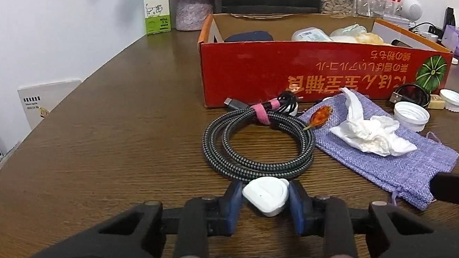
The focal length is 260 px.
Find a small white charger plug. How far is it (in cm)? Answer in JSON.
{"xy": [267, 195], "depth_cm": 15.4}
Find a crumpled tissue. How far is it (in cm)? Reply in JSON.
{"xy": [369, 133], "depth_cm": 20.2}
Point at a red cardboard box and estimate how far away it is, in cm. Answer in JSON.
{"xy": [324, 75], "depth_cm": 27.2}
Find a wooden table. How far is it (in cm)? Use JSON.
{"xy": [105, 140], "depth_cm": 22.6}
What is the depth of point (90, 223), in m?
0.142
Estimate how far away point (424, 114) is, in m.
0.245
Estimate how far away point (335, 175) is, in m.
0.192
